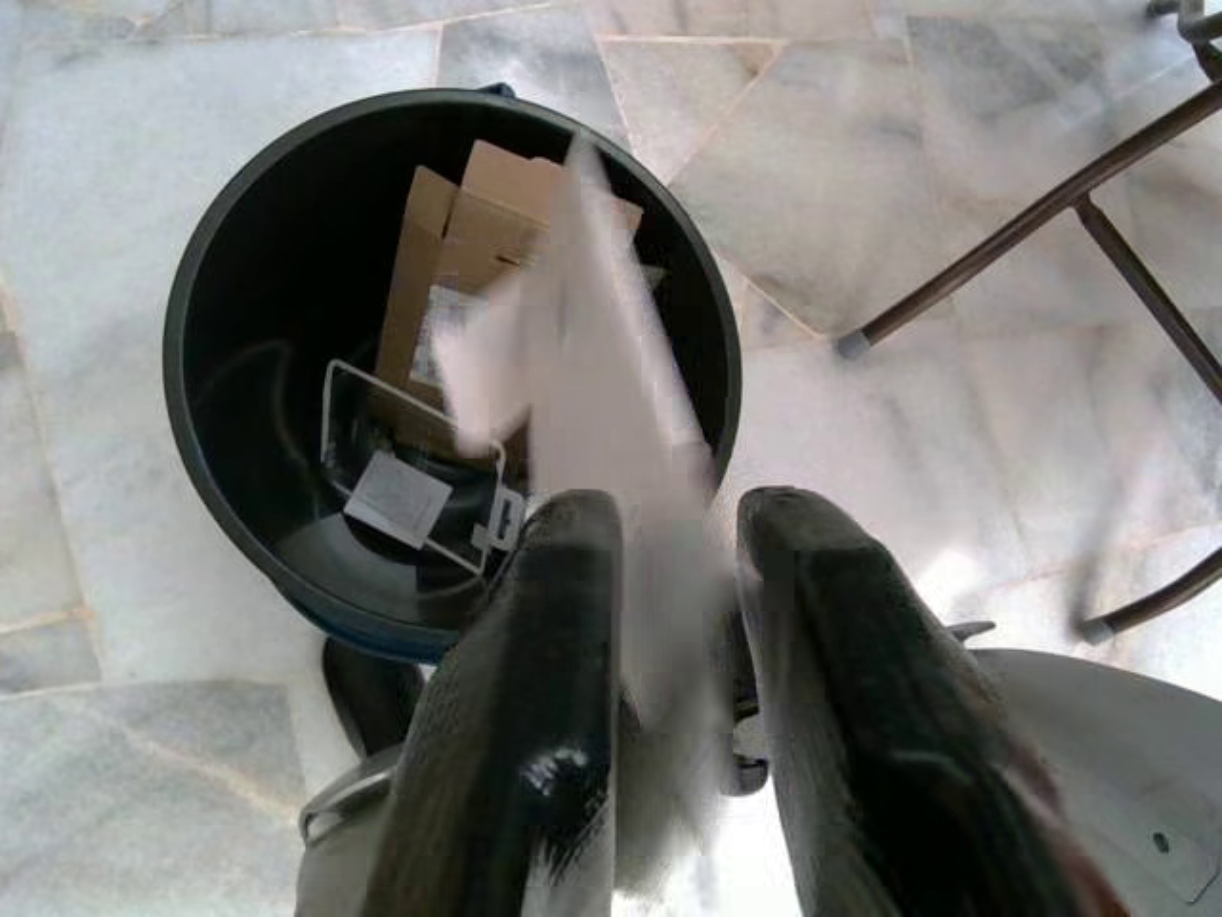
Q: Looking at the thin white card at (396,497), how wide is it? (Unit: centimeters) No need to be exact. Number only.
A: 7
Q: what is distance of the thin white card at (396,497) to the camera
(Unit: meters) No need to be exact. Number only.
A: 0.62
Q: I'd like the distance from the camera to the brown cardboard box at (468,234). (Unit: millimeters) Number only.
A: 453
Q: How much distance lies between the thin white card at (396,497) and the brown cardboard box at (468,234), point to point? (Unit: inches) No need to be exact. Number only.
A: 10
